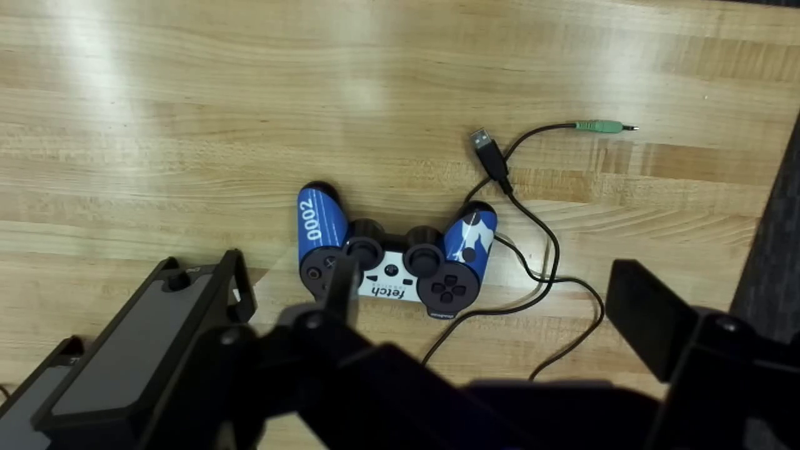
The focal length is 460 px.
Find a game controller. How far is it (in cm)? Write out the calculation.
Location: (423, 264)
Edges: (298, 239), (486, 263)
Apparent size = √((486 − 298)² + (263 − 239)²) = 190 px
True size ≈ 14.0 cm
Distance from the camera = focal length × true size / apparent size = 460 × 14.0 / 190 = 33.9 cm
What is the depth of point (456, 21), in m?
0.33
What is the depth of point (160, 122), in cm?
34.7
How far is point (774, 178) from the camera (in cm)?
37.0
